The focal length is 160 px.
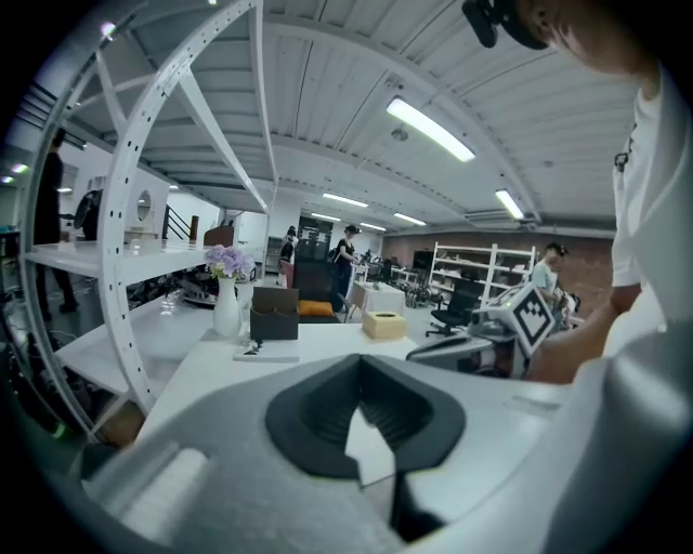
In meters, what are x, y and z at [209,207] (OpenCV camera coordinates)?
(-3.529, -1.642, 3.044)

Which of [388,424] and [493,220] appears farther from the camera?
[493,220]

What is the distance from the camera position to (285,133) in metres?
2.049

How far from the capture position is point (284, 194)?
467.4cm

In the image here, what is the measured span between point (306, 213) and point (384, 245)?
3.128 meters

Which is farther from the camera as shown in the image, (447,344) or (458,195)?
(458,195)

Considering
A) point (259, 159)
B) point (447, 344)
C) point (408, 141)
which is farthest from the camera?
point (408, 141)

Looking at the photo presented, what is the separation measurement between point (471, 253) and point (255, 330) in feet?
16.439

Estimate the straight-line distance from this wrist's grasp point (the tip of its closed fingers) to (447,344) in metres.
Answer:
0.139

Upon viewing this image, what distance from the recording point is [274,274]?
484.6 cm

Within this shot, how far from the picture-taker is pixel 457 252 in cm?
430.9

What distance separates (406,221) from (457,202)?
183.0 cm

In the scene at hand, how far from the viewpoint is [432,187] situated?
10.369 feet

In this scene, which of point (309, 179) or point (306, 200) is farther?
point (306, 200)

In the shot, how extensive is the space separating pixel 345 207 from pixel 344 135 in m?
2.744

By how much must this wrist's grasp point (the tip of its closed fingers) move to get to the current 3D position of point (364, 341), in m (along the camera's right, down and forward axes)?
(0.031, 0.215, 0.516)

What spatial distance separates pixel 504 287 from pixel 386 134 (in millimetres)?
3995

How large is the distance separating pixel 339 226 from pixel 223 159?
4732 mm

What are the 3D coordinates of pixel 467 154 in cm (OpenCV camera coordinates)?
(131.7, -141.3, 142.9)

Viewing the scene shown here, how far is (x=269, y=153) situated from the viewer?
1093 mm

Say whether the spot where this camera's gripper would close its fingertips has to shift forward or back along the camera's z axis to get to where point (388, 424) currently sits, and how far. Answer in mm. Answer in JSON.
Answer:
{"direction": "back", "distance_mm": 39}

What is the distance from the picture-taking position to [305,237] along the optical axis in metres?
4.976

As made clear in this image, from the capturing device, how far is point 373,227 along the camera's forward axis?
5.106m

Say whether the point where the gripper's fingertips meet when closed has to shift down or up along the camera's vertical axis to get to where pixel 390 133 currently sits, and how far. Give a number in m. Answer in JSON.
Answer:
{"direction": "up", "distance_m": 2.050}

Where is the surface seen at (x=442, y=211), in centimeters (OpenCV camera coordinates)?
(252.9, -182.1, 422.9)

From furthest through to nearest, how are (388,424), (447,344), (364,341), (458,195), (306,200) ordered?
(306,200)
(458,195)
(364,341)
(447,344)
(388,424)

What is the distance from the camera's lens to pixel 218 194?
1029mm
